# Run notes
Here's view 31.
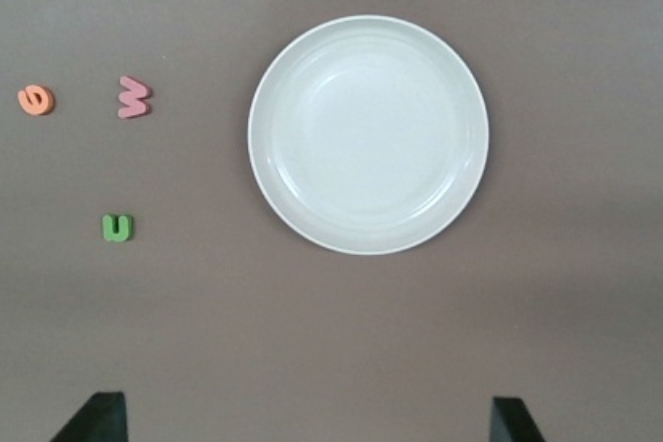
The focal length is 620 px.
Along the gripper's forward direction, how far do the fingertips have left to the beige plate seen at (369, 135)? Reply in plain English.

37.4 cm from the fingertips.

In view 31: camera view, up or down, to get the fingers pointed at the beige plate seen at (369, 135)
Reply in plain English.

Up, in the image.

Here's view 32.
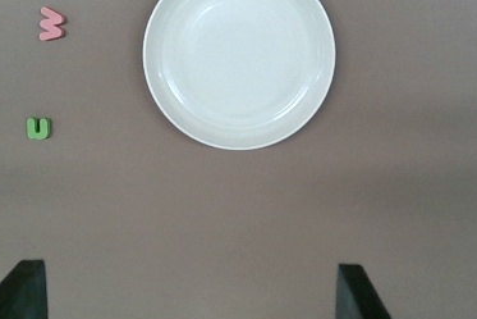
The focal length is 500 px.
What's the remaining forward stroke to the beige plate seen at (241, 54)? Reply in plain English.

Approx. 37.4 cm.

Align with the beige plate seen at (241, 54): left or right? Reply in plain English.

Looks like right.

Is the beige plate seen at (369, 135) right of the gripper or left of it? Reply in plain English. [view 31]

The beige plate seen at (369, 135)? right.

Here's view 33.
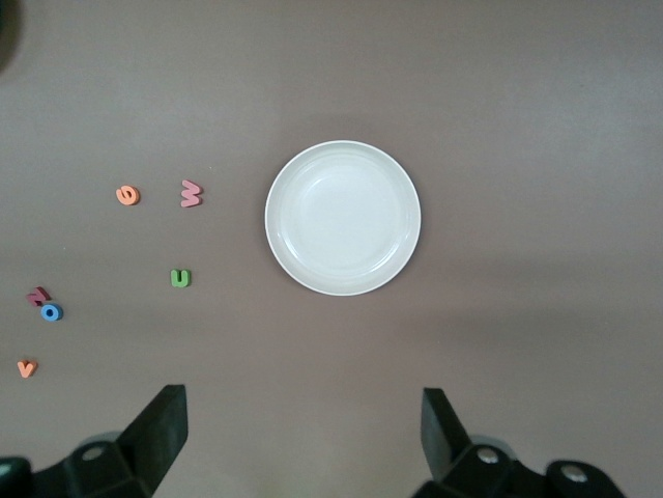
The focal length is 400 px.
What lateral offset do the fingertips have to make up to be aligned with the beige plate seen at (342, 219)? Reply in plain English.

Roughly 2.5 cm right for the beige plate seen at (342, 219).

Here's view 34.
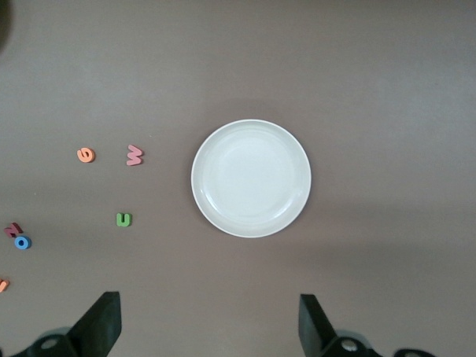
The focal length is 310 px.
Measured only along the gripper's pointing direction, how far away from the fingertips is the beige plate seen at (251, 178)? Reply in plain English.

36.6 cm from the fingertips.

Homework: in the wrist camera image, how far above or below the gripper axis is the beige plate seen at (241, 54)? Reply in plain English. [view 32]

Jog 5.9 cm up.

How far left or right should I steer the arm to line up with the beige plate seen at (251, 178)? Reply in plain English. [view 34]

It's 4.7 cm right.

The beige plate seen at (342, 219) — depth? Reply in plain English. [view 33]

52.9 cm.

